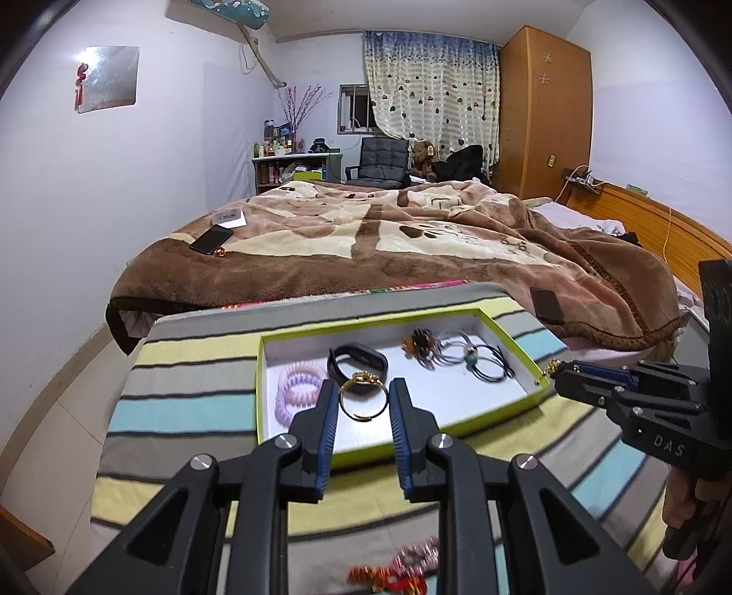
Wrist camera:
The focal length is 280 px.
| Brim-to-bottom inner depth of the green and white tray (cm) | 3.1 |
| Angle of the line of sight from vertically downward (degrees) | 59 |
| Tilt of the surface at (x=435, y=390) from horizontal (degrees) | 1 |
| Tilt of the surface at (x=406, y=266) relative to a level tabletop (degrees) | 10 |
